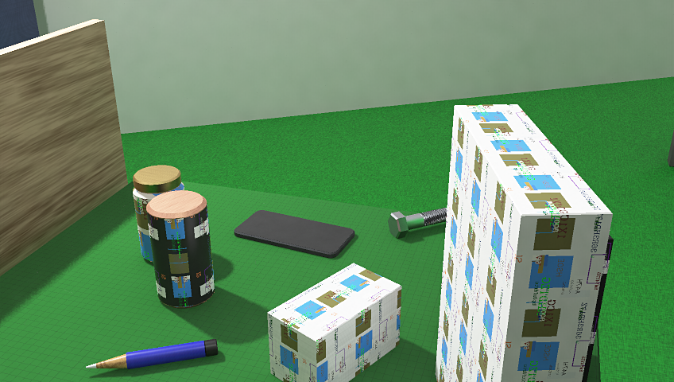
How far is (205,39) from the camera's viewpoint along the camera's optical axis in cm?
306.4

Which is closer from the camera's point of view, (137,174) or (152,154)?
(137,174)

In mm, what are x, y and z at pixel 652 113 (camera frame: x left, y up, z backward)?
(-1518, 373, -3350)

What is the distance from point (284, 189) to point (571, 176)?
216.8 centimetres

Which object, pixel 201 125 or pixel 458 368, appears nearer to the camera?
pixel 458 368

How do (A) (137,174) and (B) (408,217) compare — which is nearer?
(A) (137,174)

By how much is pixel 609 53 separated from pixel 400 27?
1.226 meters

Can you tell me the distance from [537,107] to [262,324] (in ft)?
9.637

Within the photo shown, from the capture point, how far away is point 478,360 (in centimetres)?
50.4

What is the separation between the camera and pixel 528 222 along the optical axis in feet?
1.300

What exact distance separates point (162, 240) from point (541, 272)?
0.465m

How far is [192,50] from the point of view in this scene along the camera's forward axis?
3.067m

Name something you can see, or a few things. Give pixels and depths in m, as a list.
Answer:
- marker [160, 355]: 0.699 m
- box [517, 255]: 0.405 m

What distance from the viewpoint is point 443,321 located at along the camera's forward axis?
0.643m

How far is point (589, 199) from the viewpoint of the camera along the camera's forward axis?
0.411 m

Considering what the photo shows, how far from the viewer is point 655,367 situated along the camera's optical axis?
5.476 feet

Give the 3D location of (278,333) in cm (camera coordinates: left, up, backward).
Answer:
(5.5, -13.5, -66.0)

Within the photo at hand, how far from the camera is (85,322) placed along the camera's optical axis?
2.534 feet
